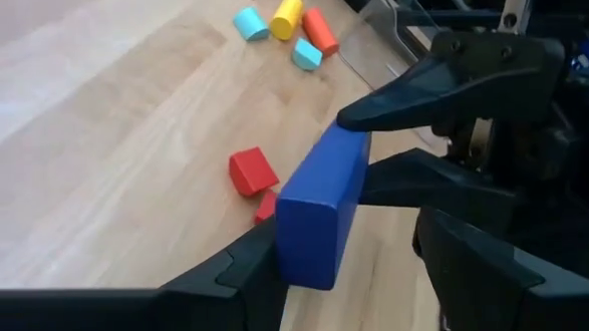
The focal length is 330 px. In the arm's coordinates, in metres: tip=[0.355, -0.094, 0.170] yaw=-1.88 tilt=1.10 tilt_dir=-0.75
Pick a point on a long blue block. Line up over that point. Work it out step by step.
Long blue block: at (320, 205)
Going straight down, the gripper lands at: (176, 302)
Offset right in the picture ≈ -0.030 m (measured parallel to the ground, though from here the point appears right of the landing spot)
Offset up in the picture ≈ -0.010 m (measured parallel to the ground, though from here the point appears above the landing spot)
Picture right, in the arm's axes = (cos(yaw), sin(yaw)) = (cos(-1.88), sin(-1.88)) = (-0.304, -0.953)
Picture up, in the arm's axes = (-sin(yaw), cos(yaw)) = (0.953, -0.304)
Move = offset right · picture right + offset up · picture up = -0.030 · (-0.304, -0.953) + (-0.010) · (0.953, -0.304) = (0.000, 0.032) m
New position = tip + move = (0.355, -0.094) + (0.000, 0.032) = (0.355, -0.062) m
Distance to move = √(0.000² + 0.032²) = 0.032 m
Already lined up (within 0.02 m)? 0.032 ≥ 0.02, so no
